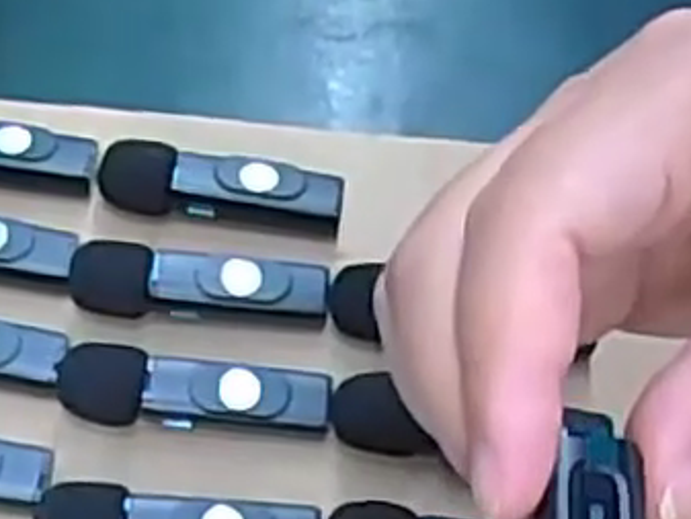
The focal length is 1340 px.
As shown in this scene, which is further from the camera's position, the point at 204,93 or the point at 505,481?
the point at 204,93

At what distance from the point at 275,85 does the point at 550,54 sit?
0.273 feet

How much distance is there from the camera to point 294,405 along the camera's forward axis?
32.6 cm

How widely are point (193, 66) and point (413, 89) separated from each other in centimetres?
6.4

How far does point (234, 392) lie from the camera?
1.046 ft

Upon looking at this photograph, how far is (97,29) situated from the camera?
1.287 feet

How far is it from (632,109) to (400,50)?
0.672ft

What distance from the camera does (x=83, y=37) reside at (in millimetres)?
390

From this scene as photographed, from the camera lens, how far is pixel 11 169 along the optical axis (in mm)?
353

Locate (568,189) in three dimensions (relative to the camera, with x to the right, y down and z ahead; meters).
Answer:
(0.032, -0.010, 0.197)

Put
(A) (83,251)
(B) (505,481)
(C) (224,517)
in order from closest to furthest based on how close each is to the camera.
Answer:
(B) (505,481), (C) (224,517), (A) (83,251)

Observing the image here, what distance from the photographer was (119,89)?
38.0 centimetres

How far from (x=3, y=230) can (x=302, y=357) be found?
83mm

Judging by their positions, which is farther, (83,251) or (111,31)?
(111,31)

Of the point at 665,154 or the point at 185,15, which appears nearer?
the point at 665,154

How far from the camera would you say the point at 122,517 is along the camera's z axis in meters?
0.305

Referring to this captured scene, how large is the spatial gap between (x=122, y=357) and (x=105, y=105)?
0.087 metres

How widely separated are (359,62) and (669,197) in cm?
20.4

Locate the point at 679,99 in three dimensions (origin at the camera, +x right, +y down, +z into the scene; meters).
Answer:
(0.049, -0.024, 0.204)

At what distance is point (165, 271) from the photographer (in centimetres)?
33.8

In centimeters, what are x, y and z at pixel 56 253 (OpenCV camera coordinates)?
(-7.4, -0.2, 34.0)

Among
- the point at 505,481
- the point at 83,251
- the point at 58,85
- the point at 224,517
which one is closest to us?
the point at 505,481

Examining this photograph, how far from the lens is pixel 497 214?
199mm
